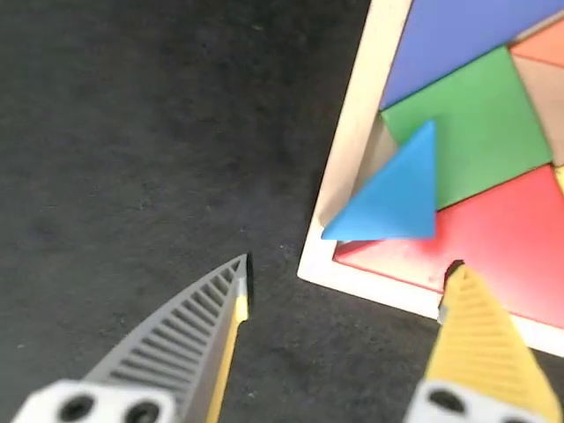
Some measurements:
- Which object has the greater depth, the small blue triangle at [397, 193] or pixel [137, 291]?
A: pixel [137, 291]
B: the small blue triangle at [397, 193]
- A
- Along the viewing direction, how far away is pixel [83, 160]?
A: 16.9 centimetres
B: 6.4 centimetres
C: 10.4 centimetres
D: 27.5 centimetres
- A
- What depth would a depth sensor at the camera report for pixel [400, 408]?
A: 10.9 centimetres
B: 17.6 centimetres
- B
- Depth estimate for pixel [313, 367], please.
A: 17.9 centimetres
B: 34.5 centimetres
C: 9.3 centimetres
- A
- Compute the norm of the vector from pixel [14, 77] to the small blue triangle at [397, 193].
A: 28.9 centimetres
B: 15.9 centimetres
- B
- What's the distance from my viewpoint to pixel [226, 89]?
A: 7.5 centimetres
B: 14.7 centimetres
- B
